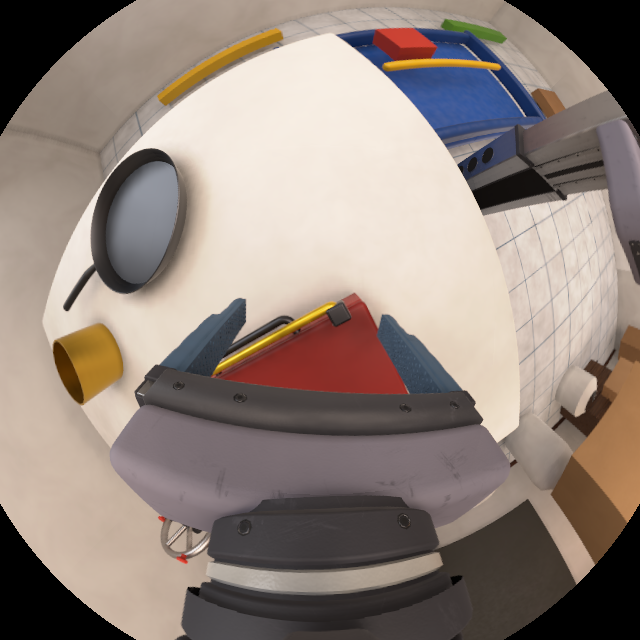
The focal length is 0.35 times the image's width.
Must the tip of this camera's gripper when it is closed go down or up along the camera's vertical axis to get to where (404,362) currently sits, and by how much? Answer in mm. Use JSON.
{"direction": "down", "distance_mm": 32}

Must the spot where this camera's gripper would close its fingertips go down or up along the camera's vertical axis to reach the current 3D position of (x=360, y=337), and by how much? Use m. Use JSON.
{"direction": "down", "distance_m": 0.022}

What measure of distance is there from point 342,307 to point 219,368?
154mm

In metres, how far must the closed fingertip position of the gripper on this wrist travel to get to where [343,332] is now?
0.050

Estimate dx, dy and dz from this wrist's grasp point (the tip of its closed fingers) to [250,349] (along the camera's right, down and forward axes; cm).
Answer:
(-6.8, 3.3, 1.8)

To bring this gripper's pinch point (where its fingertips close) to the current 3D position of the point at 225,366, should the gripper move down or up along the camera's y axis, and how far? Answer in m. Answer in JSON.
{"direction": "down", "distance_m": 0.055}

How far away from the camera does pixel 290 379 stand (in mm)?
261

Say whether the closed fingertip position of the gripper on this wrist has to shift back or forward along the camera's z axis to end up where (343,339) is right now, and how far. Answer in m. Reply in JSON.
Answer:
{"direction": "forward", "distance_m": 0.037}

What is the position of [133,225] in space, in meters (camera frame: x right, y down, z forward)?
(-0.343, -0.174, 0.280)

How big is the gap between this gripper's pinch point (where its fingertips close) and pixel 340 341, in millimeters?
54

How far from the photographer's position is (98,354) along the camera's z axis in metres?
0.289

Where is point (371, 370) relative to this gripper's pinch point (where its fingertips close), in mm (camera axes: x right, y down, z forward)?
(67, 62, 46)

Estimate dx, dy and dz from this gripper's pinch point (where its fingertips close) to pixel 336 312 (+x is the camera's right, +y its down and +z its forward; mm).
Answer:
(21, -5, 1)

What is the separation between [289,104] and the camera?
232 mm

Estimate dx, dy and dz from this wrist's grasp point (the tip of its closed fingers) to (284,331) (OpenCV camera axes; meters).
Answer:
(-0.029, 0.013, 0.011)

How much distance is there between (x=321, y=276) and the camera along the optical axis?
303mm

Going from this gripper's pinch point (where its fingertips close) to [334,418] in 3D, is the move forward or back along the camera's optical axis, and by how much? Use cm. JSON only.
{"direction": "back", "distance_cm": 14.2}

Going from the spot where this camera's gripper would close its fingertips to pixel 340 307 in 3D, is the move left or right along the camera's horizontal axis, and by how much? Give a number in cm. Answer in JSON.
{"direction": "right", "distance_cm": 2.5}
